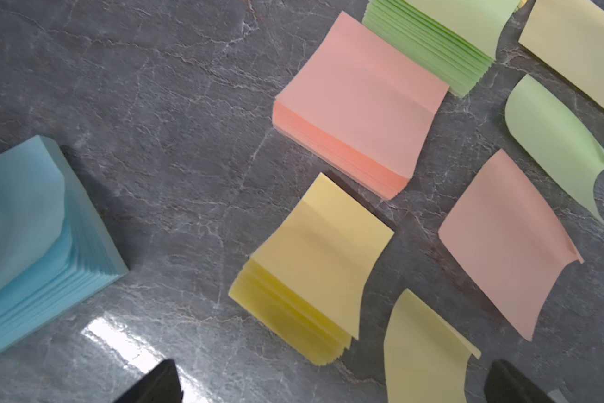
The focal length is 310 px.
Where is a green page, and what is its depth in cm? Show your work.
Position in the image: (553, 135)
Opposite edges: (544, 170), (586, 128)
Apparent size = sqrt((586 - 544)^2 + (170 - 128)^2) = 59 px
Actual size ≈ 3.9 cm
Distance from the camera = focal length * actual size / apparent size = 310 * 3.9 / 59 = 20.5 cm
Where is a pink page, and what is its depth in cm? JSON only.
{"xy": [501, 232], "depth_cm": 18.6}
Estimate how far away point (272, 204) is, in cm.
17.9
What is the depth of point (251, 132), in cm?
18.3
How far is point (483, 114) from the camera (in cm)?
20.4
